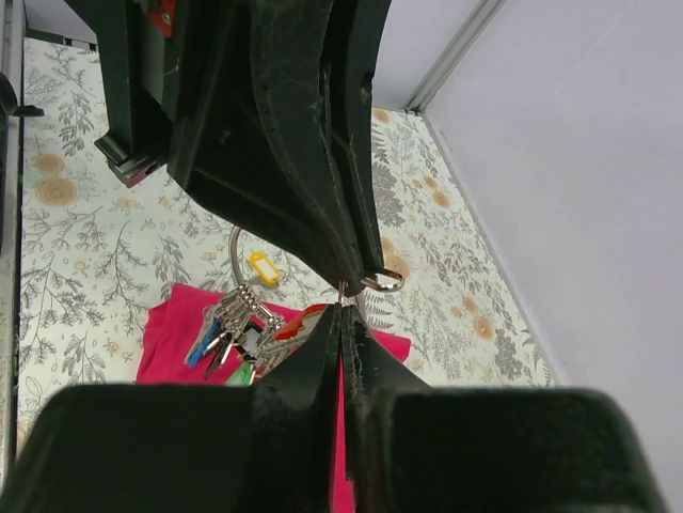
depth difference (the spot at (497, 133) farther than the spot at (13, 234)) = 383mm
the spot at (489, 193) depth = 821mm
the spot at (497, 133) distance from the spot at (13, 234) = 766mm
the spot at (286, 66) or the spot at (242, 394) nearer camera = the spot at (242, 394)
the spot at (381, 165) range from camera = 760mm
